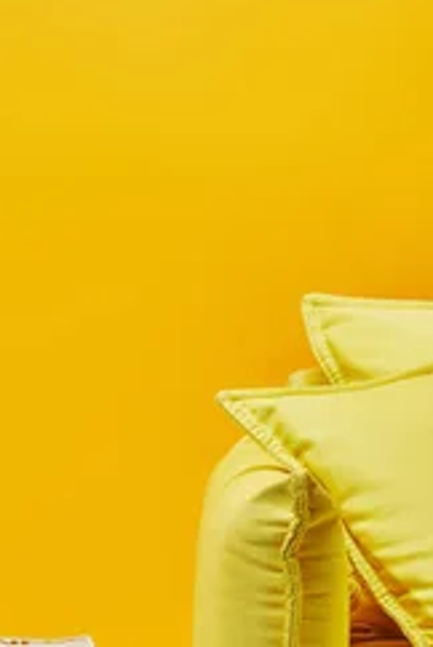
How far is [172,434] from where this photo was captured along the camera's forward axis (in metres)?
2.98

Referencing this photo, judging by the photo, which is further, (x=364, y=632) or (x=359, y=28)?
(x=359, y=28)

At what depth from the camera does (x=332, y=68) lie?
301cm

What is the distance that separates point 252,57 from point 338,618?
3.92 feet

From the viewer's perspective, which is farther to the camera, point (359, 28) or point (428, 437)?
point (359, 28)

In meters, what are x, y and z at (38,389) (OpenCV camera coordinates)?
(-0.27, 0.10, 2.97)

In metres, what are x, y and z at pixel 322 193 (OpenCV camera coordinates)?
(0.16, -0.19, 3.01)

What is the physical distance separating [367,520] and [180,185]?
818mm

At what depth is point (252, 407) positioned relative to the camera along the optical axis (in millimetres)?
2426

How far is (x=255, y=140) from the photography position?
3.01m

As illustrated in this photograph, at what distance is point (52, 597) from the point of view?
2.95m

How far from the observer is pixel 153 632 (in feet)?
9.70

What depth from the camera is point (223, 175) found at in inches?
118

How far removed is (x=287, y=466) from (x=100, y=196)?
3.09ft

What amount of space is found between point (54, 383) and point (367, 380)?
651mm

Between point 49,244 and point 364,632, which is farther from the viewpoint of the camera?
point 49,244

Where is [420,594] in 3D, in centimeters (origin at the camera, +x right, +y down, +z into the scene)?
(24, 32, 230)

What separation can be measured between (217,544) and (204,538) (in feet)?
0.65

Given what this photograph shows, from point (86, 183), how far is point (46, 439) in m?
0.39

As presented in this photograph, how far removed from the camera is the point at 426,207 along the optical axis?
9.88 feet

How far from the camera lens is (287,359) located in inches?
118
